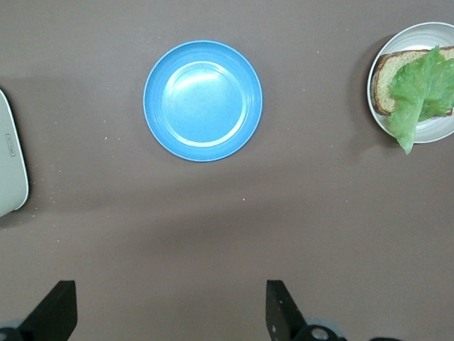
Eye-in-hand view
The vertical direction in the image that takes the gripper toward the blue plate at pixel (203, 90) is up.
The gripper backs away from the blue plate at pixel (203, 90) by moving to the left.
